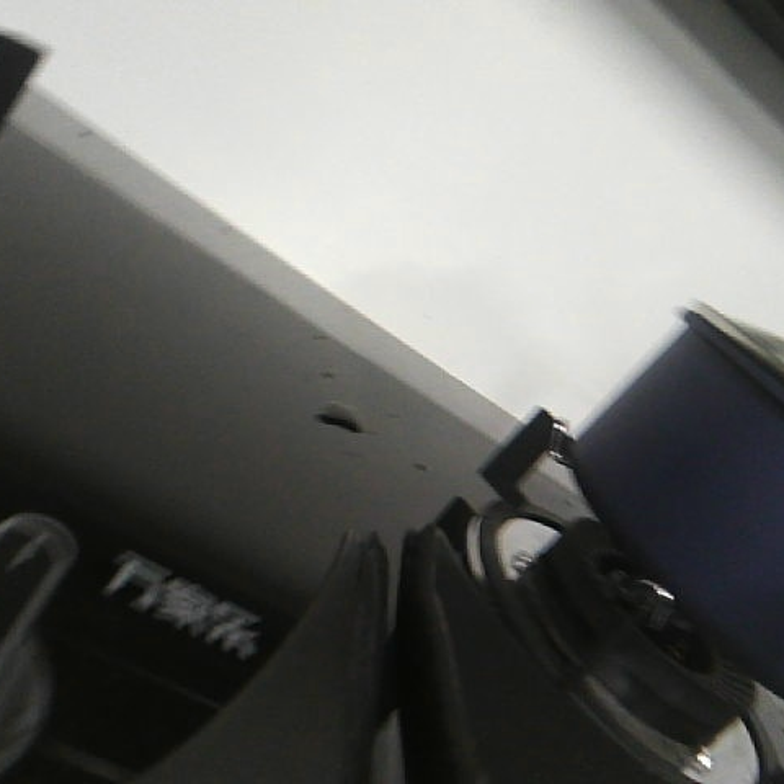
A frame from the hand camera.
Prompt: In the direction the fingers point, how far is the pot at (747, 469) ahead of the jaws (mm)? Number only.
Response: 160

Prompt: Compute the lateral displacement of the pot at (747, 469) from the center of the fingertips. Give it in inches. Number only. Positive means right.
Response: +5.1

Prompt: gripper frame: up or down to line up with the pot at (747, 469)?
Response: down

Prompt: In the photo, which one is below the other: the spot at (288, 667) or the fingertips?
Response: the spot at (288, 667)

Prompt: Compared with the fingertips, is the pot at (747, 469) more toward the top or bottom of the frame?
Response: top

